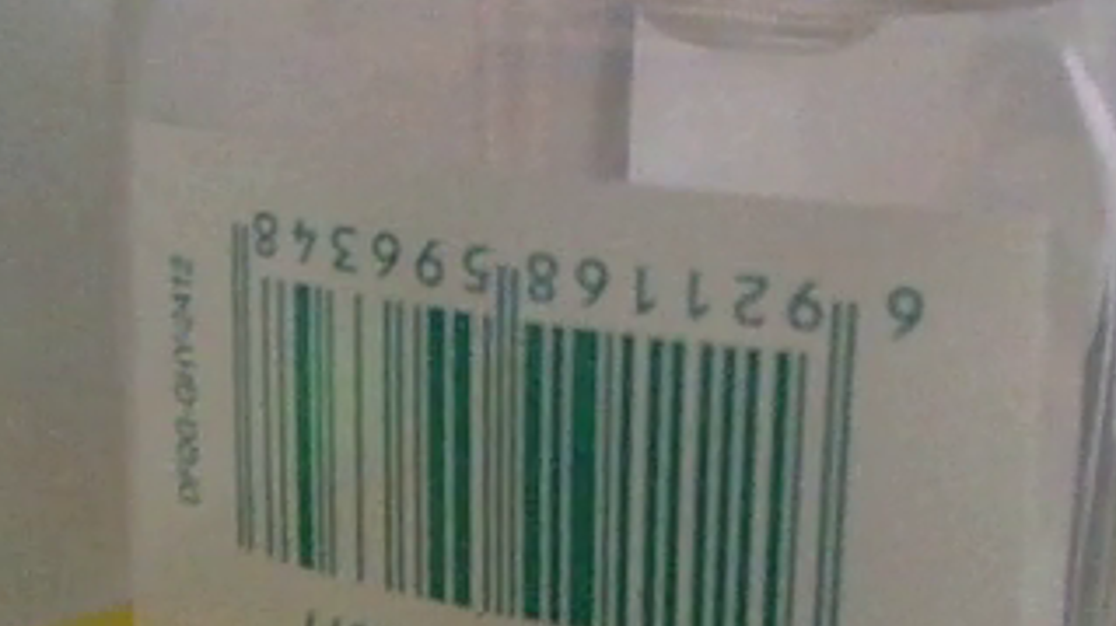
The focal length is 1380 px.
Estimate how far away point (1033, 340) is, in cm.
5.1
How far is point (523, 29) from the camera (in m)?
0.06
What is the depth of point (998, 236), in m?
0.05
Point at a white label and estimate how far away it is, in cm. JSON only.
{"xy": [606, 536], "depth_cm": 5.5}
